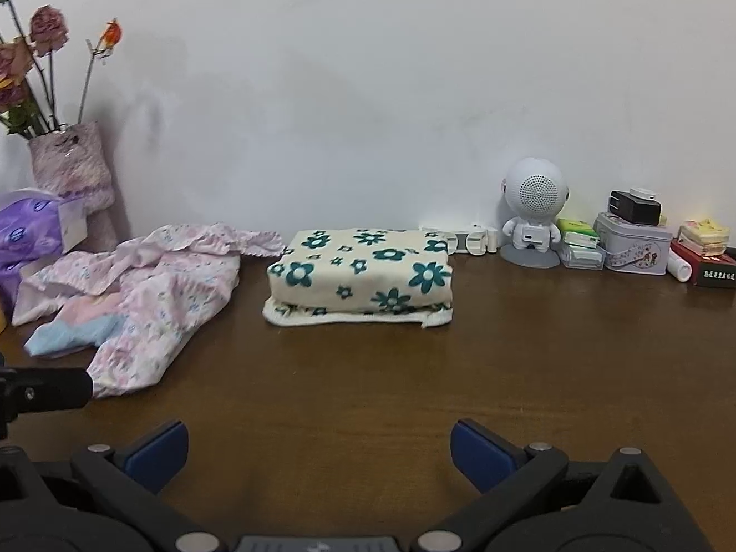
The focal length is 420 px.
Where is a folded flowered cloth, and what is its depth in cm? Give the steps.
Pixel: (360, 277)
Edge pixels: (268, 277), (451, 279)
Span in the image = √((451 − 268)² + (279 − 277)²) = 183 px
True span ≈ 16.2 cm
Depth = focal length × true span / span in the image = 420 × 16.2 / 183 = 37.2 cm
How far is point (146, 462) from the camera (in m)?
0.10
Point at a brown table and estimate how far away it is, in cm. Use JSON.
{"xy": [321, 380], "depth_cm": 30.9}
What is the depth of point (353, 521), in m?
0.20
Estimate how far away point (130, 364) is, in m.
0.32
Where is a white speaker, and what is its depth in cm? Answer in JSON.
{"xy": [534, 213], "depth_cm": 44.8}
